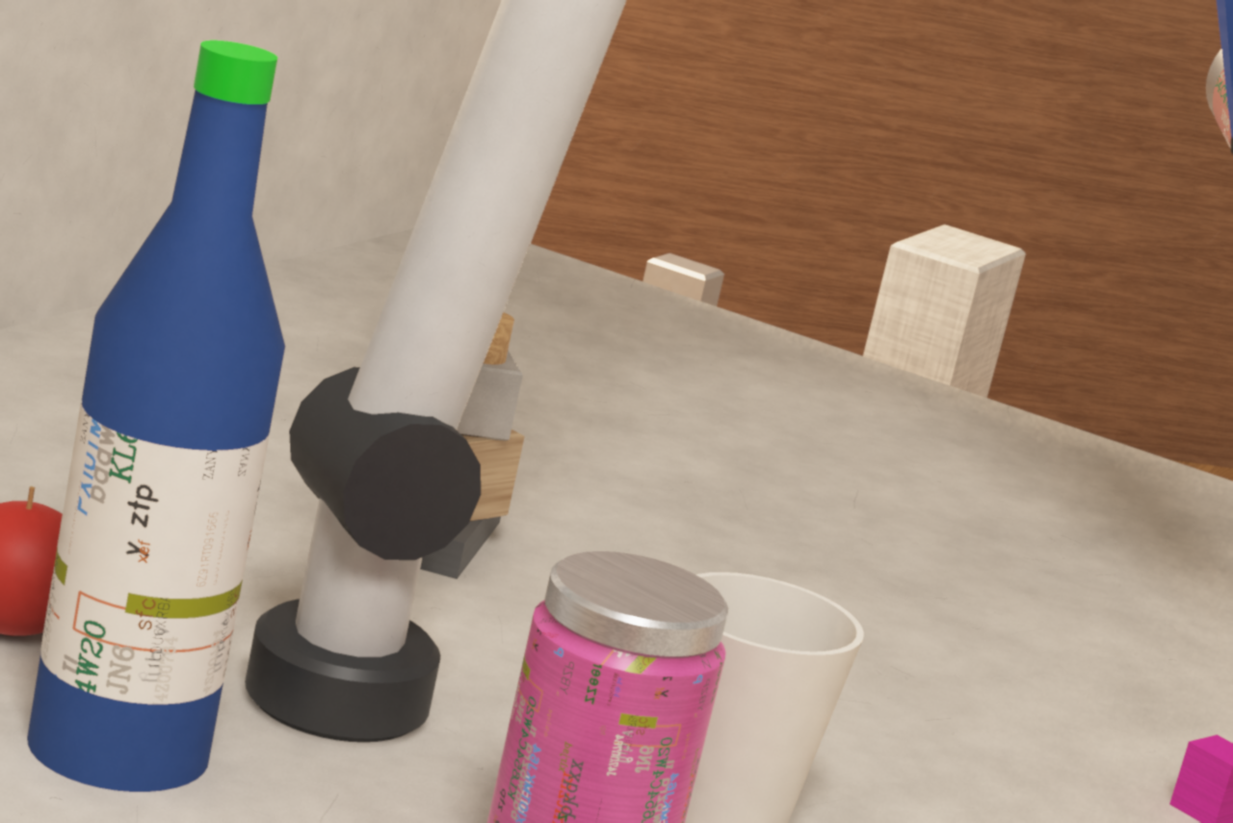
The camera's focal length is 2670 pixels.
Query: Of the two, the bottle at (167,465) and the point at (719,168), which is closest to the camera?
Result: The bottle at (167,465)
Query: Please give distance of the cup at (770,698) from the jar at (613,694). (Unit: millimetres)
Result: 129 mm
Query: Which one is more in the foreground, the point at (504,489) or the jar at (613,694)?
Result: The jar at (613,694)
